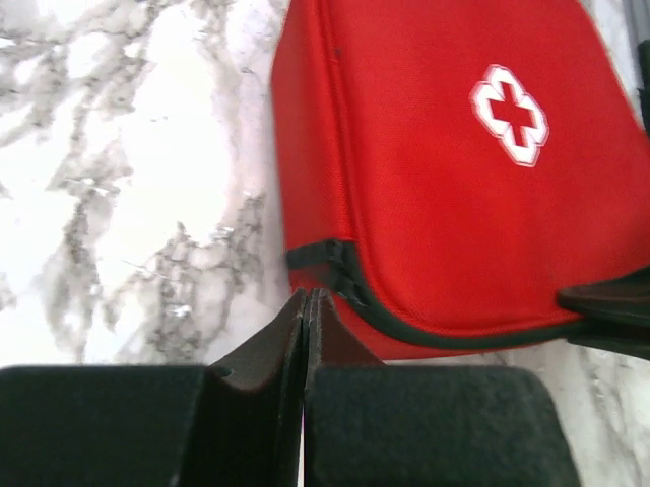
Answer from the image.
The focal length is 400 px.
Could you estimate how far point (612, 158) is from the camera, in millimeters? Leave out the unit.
251
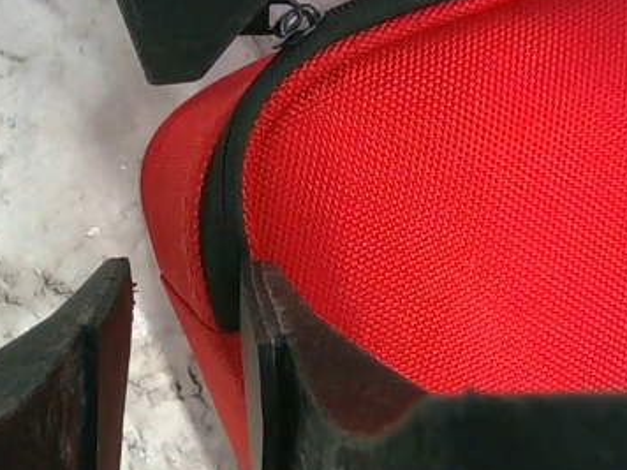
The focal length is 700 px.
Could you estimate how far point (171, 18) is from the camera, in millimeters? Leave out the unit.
133
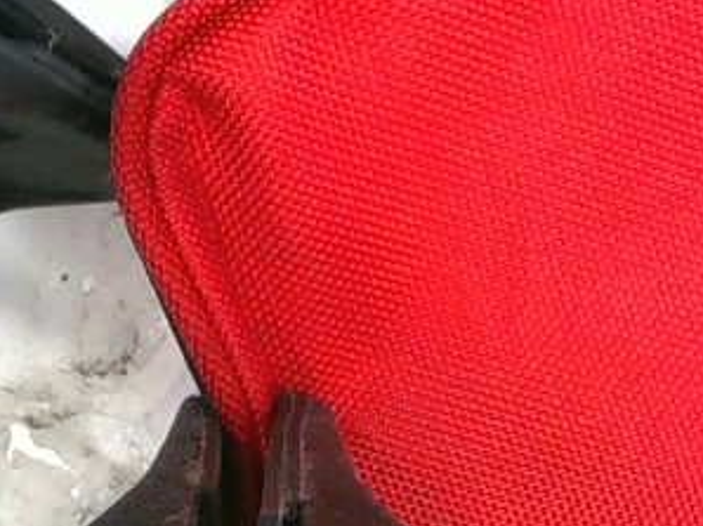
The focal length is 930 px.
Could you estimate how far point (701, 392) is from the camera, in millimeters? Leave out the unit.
151
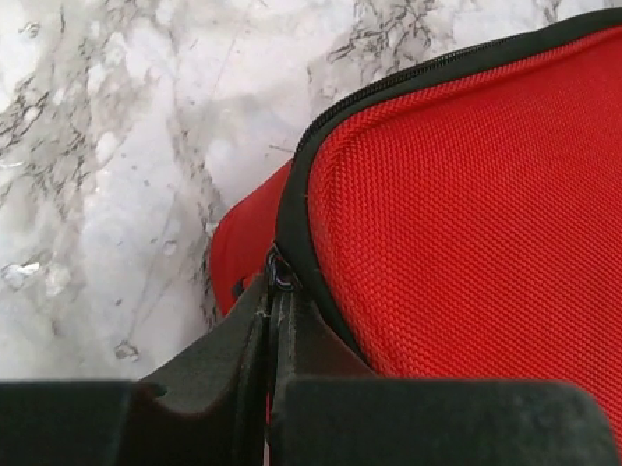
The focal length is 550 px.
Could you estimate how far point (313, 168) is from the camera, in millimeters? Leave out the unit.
129
